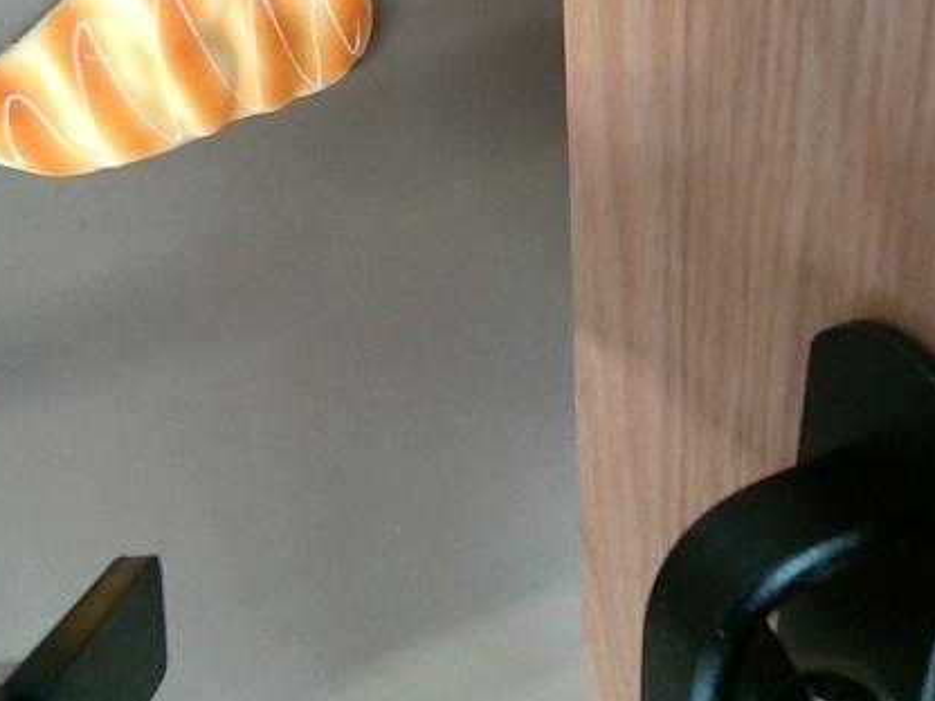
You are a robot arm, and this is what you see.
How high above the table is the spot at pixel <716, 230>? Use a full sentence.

Relative to the table, the height of the spot at pixel <716, 230> is 21.8 centimetres.

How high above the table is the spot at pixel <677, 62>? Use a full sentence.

Relative to the table, the height of the spot at pixel <677, 62> is 20.3 centimetres.

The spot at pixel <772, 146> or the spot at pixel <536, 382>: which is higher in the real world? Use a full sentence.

The one that's higher is the spot at pixel <772, 146>.

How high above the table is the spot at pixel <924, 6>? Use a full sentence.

Measured up from the table, the spot at pixel <924, 6> is at 24.9 centimetres.

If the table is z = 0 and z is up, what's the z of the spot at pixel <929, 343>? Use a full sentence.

Measured up from the table, the spot at pixel <929, 343> is at 26.1 centimetres.

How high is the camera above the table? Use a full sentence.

The lens's height over the table is 33.5 centimetres.

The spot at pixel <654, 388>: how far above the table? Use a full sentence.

The spot at pixel <654, 388> is 20.5 centimetres above the table.

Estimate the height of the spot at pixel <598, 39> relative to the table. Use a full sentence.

The spot at pixel <598, 39> is 17.8 centimetres above the table.

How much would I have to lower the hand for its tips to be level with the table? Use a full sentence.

The fingertips are 21.0 centimetres off the table.

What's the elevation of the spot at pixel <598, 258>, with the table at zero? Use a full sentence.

Measured up from the table, the spot at pixel <598, 258> is at 18.2 centimetres.

